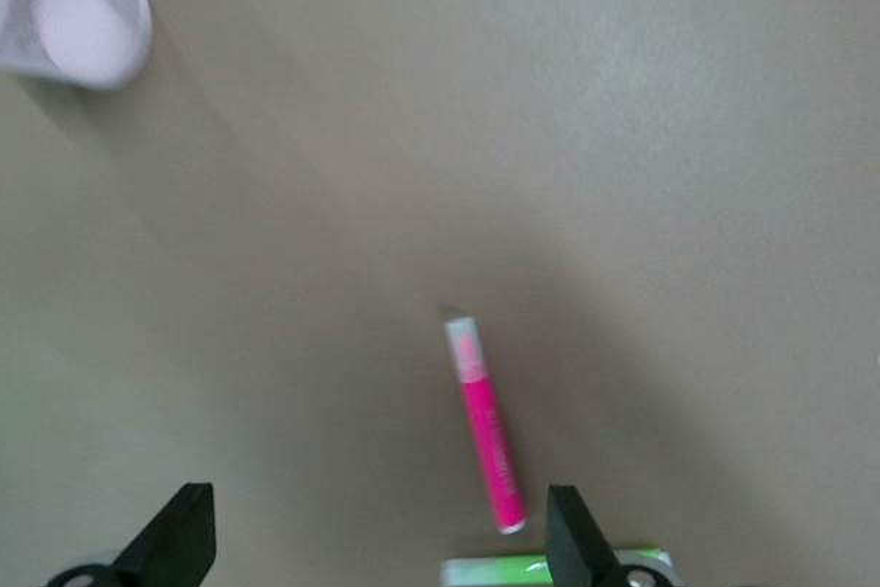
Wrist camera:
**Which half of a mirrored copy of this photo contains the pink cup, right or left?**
right

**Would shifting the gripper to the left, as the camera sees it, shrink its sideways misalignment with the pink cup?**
yes

